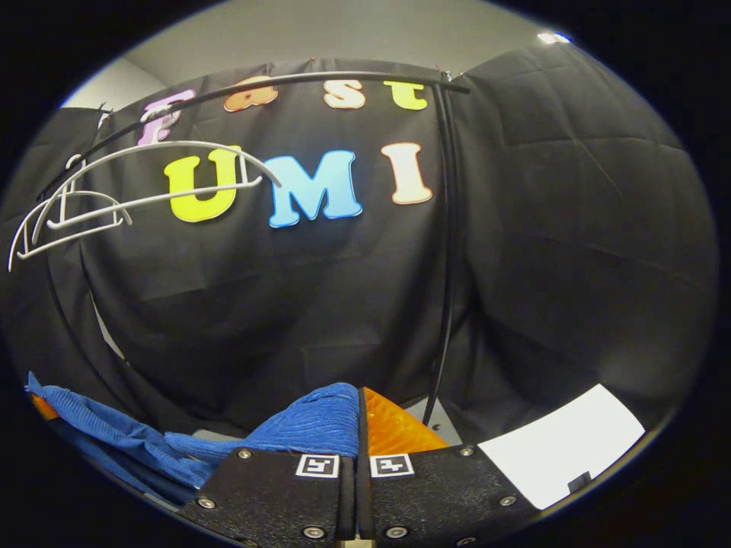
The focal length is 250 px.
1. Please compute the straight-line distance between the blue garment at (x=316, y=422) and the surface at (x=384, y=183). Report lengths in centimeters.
around 92.0 cm
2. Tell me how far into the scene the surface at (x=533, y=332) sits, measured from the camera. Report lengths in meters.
around 0.642 m
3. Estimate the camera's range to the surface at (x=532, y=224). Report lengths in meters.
around 0.625 m
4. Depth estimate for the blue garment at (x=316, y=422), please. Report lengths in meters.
around 0.101 m
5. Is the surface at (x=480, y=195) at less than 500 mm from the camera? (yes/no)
no
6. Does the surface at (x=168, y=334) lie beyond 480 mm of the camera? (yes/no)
yes
